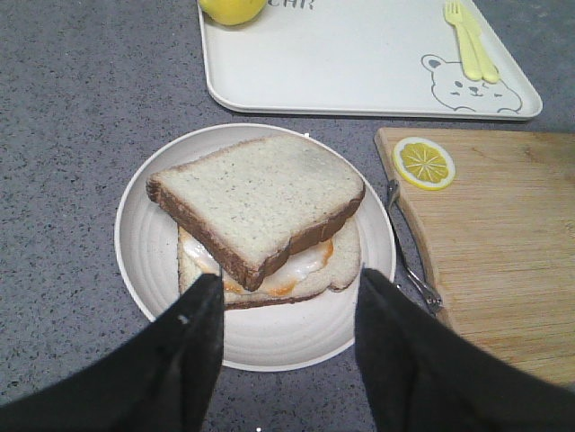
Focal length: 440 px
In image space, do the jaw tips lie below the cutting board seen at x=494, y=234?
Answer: yes
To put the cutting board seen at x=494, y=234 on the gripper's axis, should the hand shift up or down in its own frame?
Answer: down
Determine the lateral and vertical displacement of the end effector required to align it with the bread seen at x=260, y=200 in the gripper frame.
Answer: 0.015 metres to the left / 0.035 metres down
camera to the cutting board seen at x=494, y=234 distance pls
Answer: about 0.373 metres
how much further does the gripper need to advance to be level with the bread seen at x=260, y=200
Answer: about 0.183 metres
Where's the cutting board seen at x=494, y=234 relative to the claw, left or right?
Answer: right
